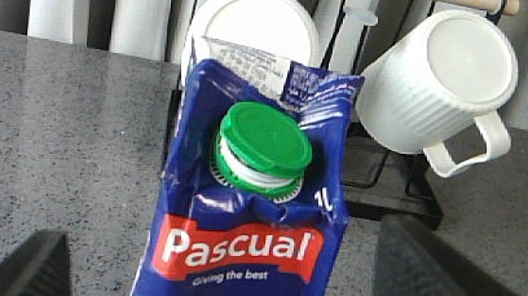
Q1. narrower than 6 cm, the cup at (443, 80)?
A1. No.

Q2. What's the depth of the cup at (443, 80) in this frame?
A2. The cup at (443, 80) sits about 41.6 cm away.

